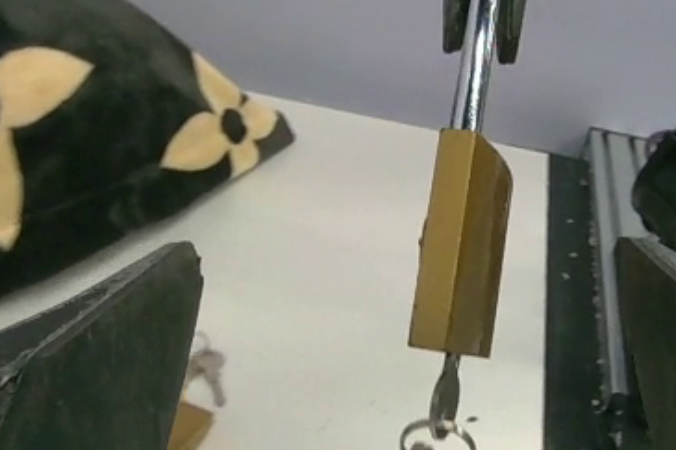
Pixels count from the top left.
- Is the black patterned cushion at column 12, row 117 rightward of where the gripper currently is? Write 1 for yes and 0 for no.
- 0
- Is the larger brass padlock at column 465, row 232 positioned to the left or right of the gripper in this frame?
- right
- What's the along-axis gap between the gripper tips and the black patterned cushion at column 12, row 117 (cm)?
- 22.4 cm
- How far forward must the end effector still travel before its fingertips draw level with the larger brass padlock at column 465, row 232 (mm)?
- 10 mm
